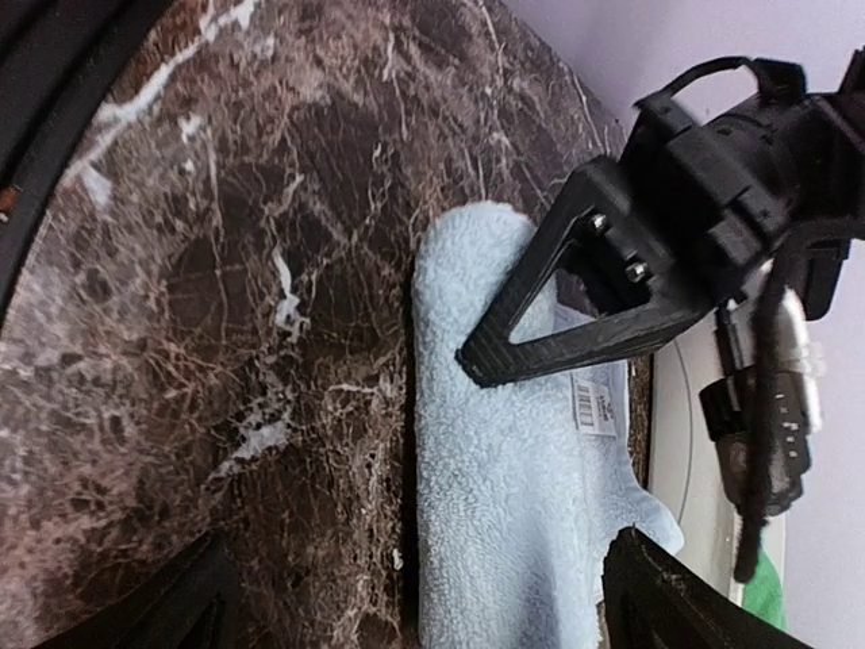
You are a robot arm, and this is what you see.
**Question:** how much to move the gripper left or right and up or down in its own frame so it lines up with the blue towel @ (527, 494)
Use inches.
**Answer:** Move the gripper 1.4 inches to the right and 0.9 inches down.

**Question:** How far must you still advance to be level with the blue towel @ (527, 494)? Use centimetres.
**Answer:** Something like 4.3 centimetres.

